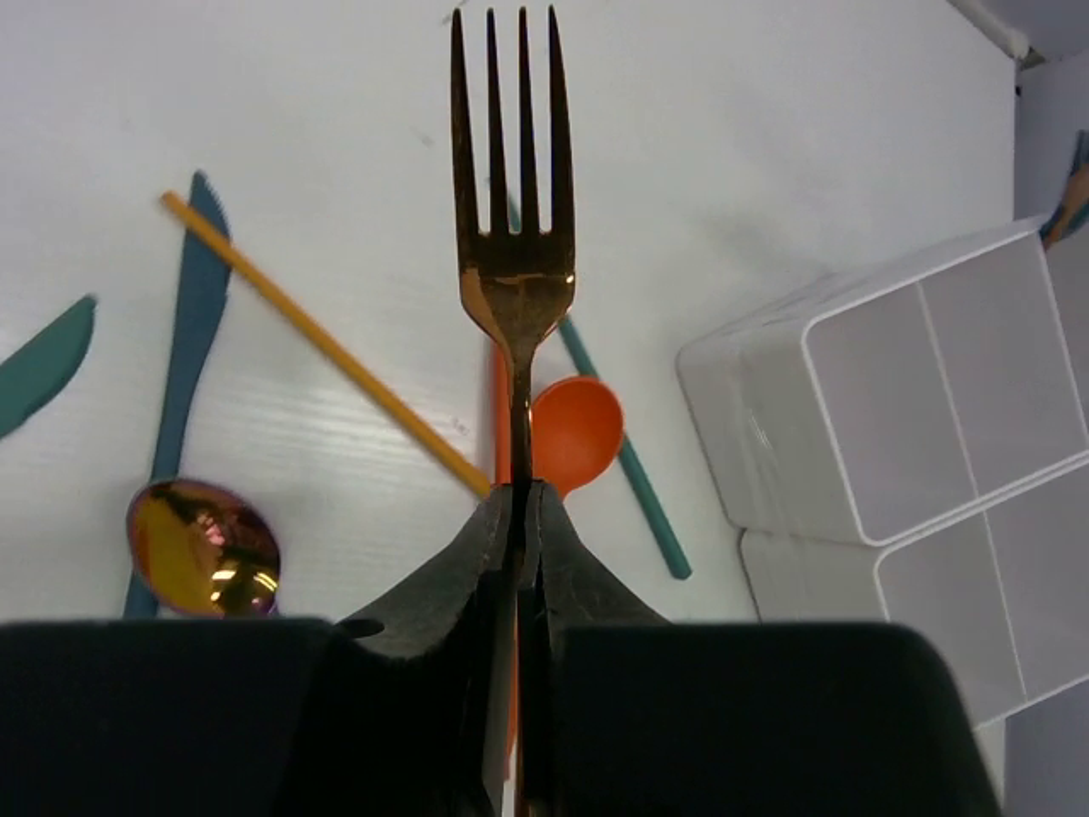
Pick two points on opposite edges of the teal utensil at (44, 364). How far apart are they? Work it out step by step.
Real size ≈ 1.4 cm
Endpoints: (27, 344), (63, 387)
Size in pixels = sqrt((63 - 27)^2 + (387 - 344)^2) = 56 px
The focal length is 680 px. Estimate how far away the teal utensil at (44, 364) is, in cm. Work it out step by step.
Distance = focal length * real size / size in pixels = 680 * 1.4 / 56 = 17.0 cm
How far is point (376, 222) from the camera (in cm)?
23.6
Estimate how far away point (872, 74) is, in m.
0.413
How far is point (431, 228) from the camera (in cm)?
24.7
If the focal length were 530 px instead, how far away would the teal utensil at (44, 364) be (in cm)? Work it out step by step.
Distance = focal length * real size / size in pixels = 530 * 1.4 / 56 = 13.2 cm
